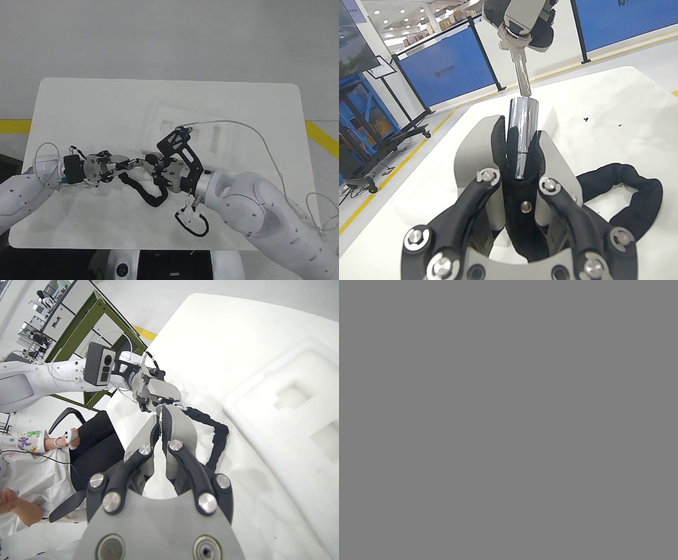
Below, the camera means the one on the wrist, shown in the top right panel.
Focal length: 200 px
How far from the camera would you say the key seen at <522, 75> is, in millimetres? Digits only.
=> 138
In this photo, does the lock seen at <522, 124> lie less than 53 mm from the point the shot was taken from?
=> No.
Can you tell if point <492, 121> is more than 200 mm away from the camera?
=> No.
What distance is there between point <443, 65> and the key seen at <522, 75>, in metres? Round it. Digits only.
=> 3.58
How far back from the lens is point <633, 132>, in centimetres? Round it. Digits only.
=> 33
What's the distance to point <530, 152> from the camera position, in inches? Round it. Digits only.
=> 5
